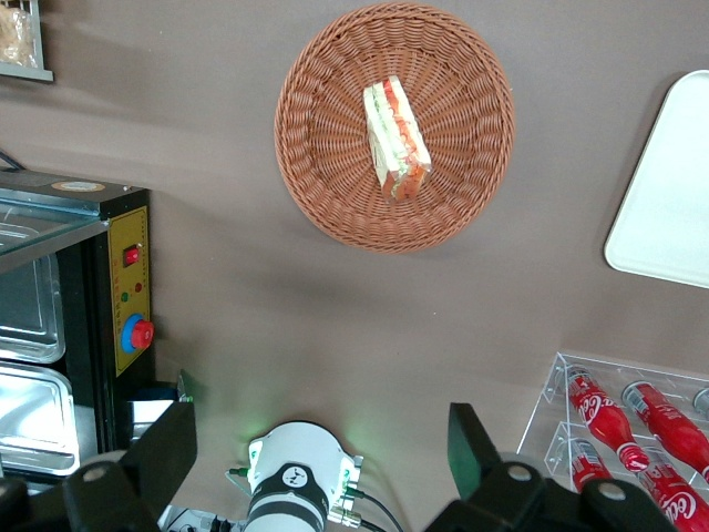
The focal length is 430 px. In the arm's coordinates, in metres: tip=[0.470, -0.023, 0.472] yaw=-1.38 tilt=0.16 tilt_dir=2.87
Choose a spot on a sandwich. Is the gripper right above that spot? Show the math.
Sandwich: pixel (396, 139)
Where the gripper would land: (370, 208)
Error right in the image ~ 0.032 m
Error up in the image ~ 0.094 m
Image right, in the arm's axes = (cos(yaw), sin(yaw)) = (cos(-1.38), sin(-1.38)) = (0.190, -0.982)
Image up, in the arm's axes = (-sin(yaw), cos(yaw)) = (0.982, 0.190)
Move = error right * image right + error up * image up = 0.032 * (0.190, -0.982) + 0.094 * (0.982, 0.190) = (0.098, -0.014) m
Goal = tip + move = (0.470, -0.023) + (0.098, -0.014) = (0.568, -0.037) m
Length of the move = sqrt(0.098**2 + (-0.014)**2) = 0.099 m
Lined up (within 0.02 m)? 0.099 >= 0.02, so no
